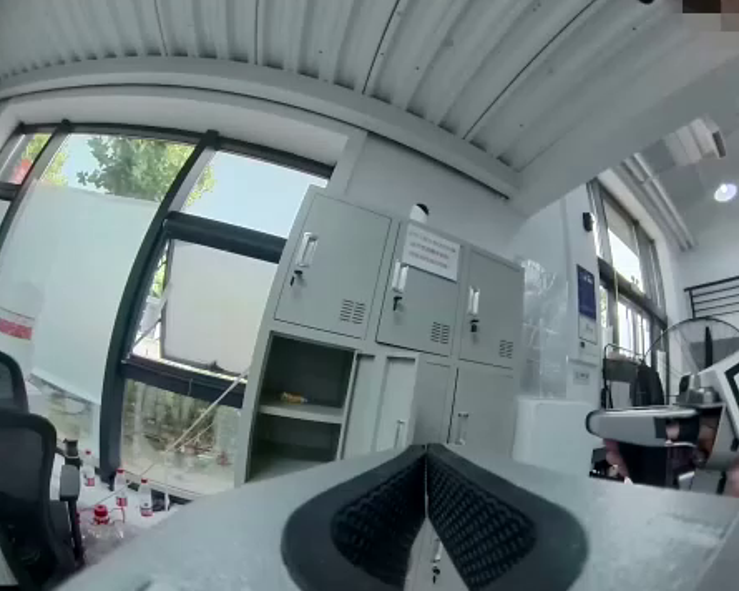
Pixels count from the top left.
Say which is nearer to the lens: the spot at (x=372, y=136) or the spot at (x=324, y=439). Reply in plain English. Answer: The spot at (x=372, y=136) and the spot at (x=324, y=439) differ in depth, and the closer of them is the spot at (x=324, y=439).
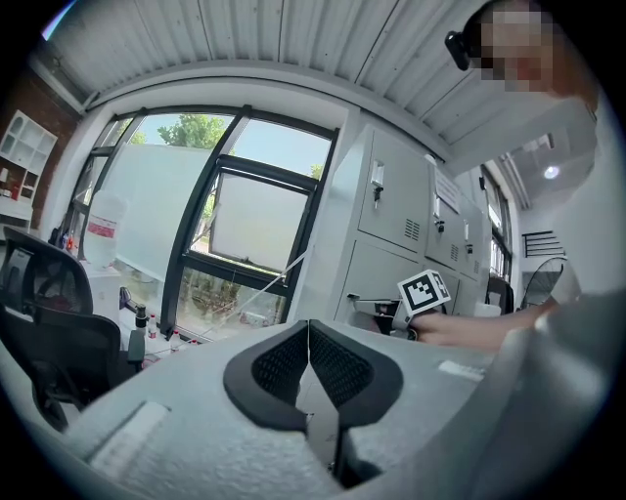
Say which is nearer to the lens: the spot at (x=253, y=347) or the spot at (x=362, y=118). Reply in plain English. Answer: The spot at (x=253, y=347) and the spot at (x=362, y=118) differ in depth, and the closer of them is the spot at (x=253, y=347).
